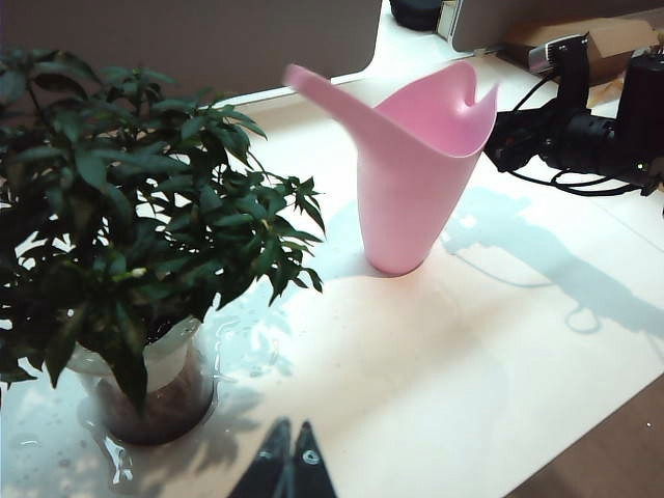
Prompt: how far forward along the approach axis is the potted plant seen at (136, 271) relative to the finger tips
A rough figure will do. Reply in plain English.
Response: To be level with the potted plant seen at (136, 271), the gripper must still advance 3 in.

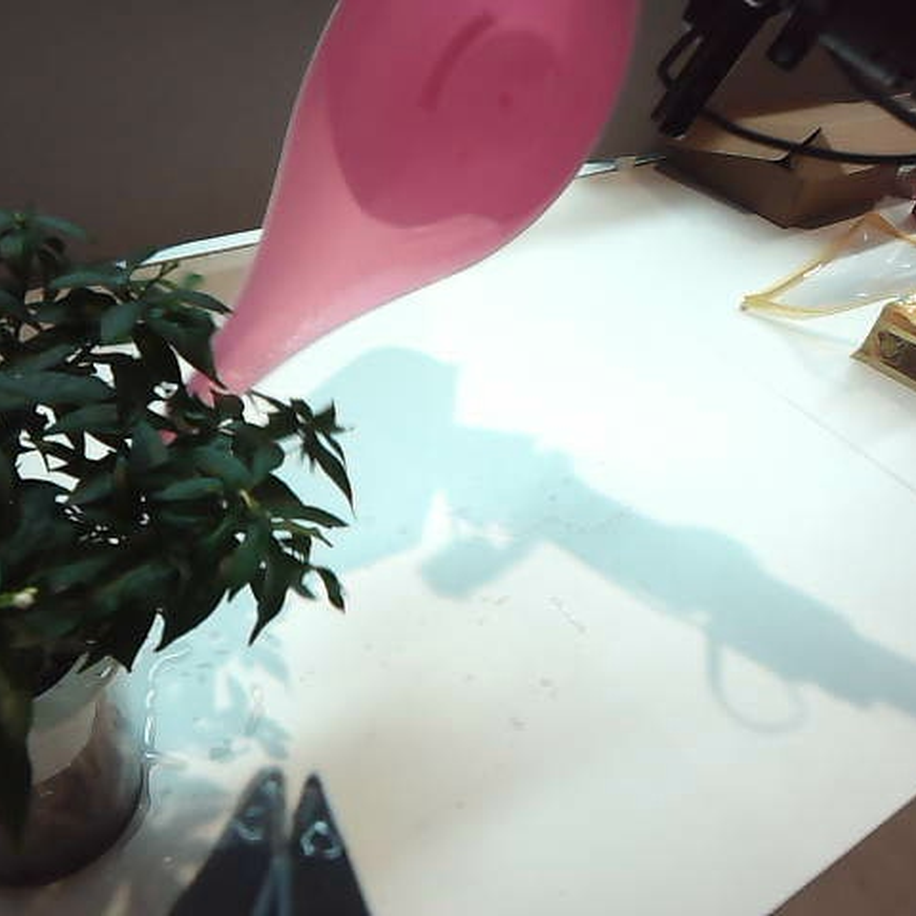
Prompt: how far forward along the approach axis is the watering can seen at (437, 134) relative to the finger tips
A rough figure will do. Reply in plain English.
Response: To be level with the watering can seen at (437, 134), the gripper must still advance 13 in.

